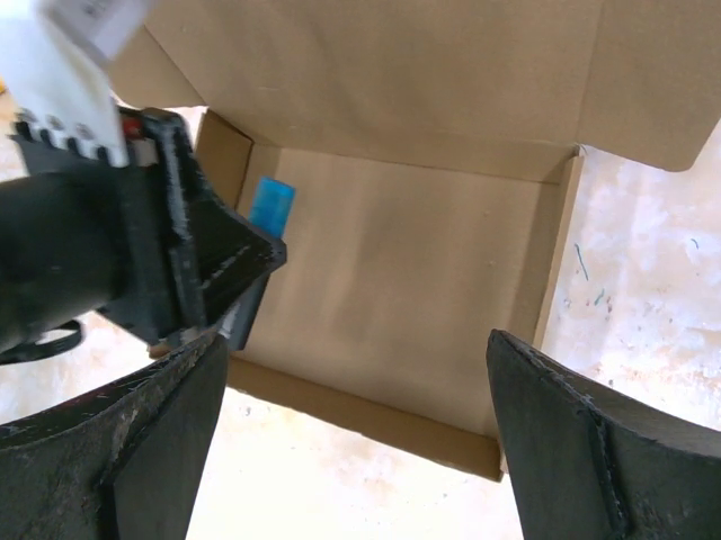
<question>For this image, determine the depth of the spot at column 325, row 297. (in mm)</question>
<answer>The spot at column 325, row 297 is at a depth of 374 mm.</answer>
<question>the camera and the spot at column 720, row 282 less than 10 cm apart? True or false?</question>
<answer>false</answer>
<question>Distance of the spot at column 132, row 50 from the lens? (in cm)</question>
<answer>The spot at column 132, row 50 sits 30.7 cm from the camera.</answer>
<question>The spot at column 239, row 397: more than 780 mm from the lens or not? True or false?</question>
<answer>false</answer>
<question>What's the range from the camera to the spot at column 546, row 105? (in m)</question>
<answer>The estimated depth of the spot at column 546, row 105 from the camera is 0.248 m.</answer>
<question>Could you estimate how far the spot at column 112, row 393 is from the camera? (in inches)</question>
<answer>The camera sees the spot at column 112, row 393 at a depth of 3.7 in.</answer>
